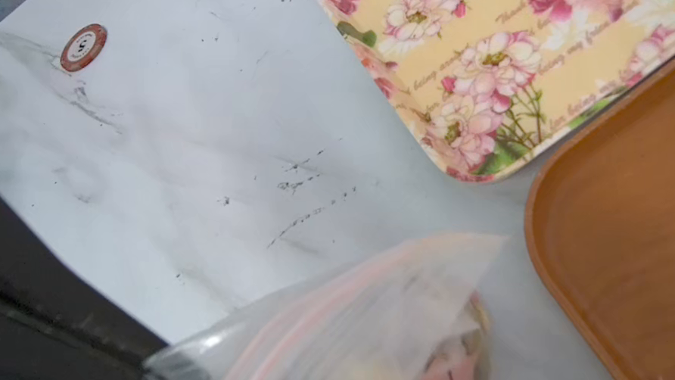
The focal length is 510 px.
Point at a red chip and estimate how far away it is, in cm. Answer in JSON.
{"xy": [82, 45], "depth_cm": 37.8}
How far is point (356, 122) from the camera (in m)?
0.25
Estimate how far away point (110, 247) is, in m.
0.27
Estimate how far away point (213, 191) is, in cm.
26.5
